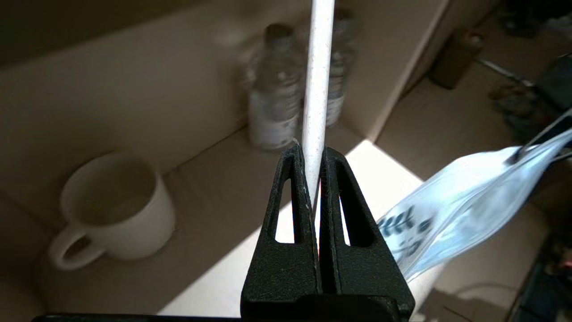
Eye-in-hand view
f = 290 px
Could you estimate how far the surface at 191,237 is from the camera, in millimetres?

373 millimetres

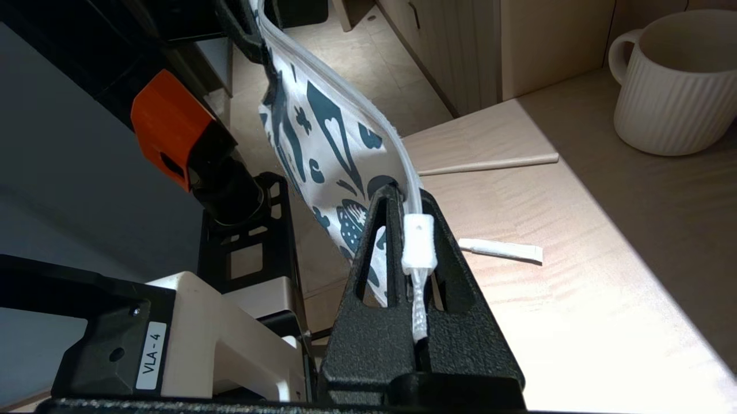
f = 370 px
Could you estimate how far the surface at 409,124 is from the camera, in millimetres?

1598 millimetres

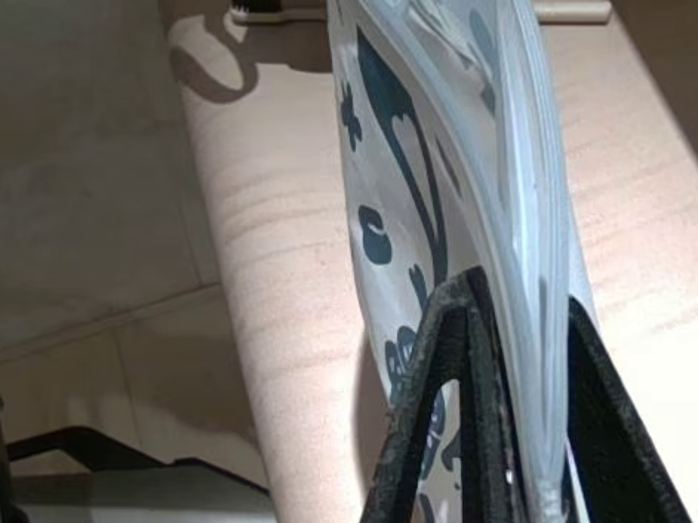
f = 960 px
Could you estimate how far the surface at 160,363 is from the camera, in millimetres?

1233 millimetres

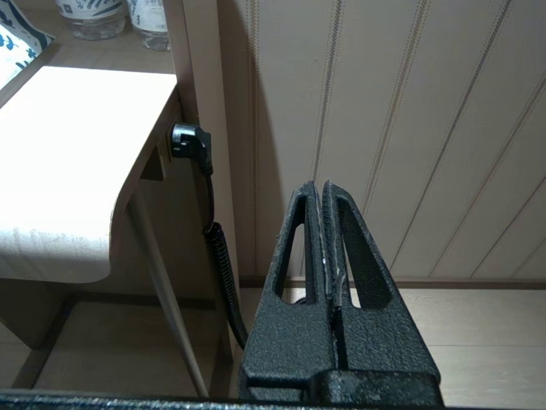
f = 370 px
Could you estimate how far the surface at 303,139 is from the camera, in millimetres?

670 millimetres

